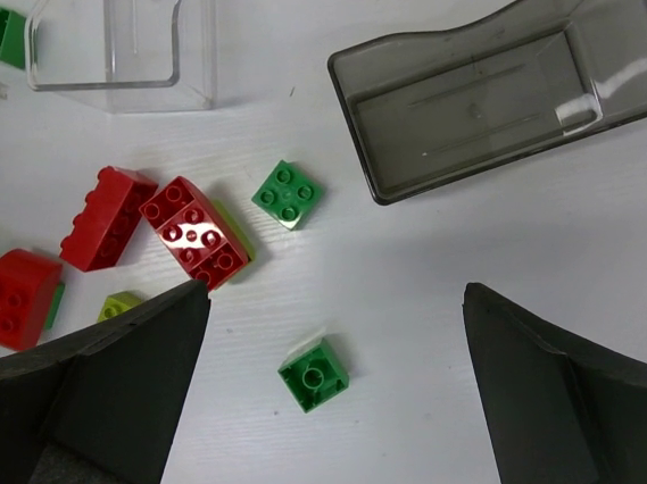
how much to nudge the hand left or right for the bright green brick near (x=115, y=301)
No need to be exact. 6 in left
